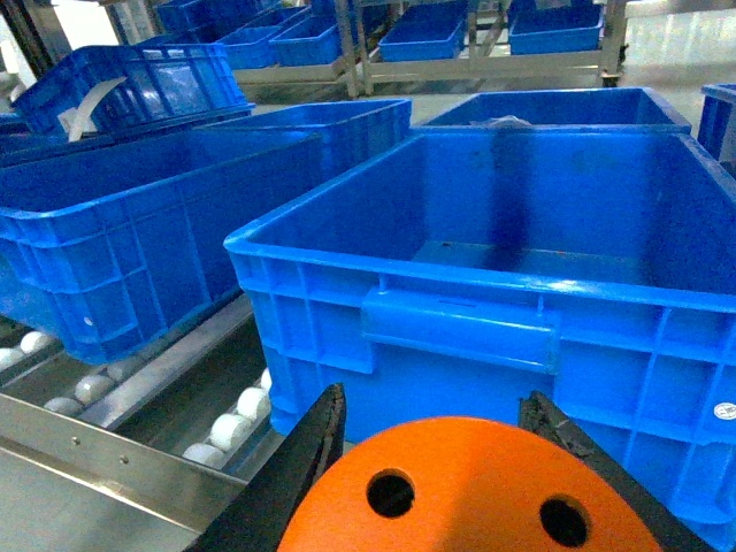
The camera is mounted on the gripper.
the orange cap at column 460, row 496 camera range: 59mm
nearer of the spot at pixel column 458, row 206 and the spot at pixel column 682, row 346: the spot at pixel column 682, row 346
the spot at pixel column 598, row 258 z-depth: 621mm
range to the spot at pixel column 278, row 273: 301mm
larger camera distance the spot at pixel column 225, row 71 or the spot at pixel column 603, row 337: the spot at pixel column 225, row 71
